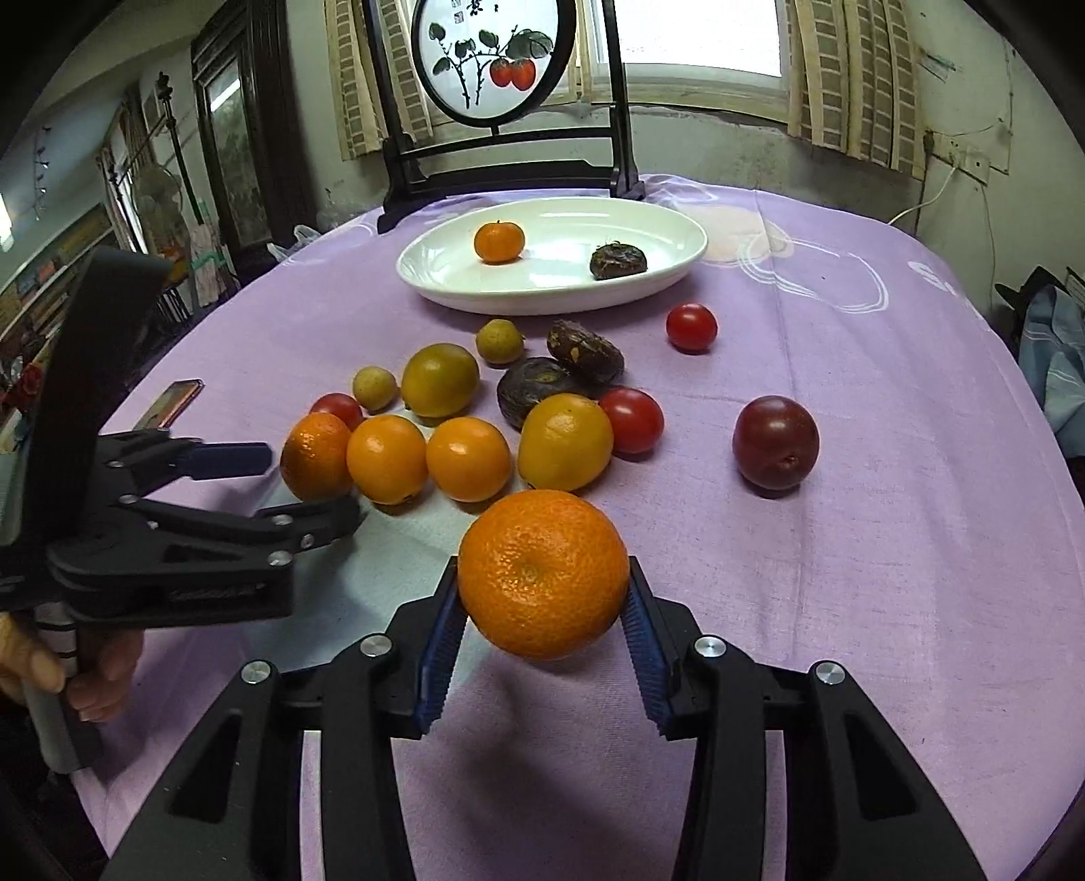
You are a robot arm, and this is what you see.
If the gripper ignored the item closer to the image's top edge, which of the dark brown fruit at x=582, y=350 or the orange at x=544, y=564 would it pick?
The orange
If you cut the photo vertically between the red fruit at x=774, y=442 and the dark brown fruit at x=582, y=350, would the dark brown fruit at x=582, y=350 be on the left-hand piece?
Yes
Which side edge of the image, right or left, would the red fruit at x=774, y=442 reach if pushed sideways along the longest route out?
Left
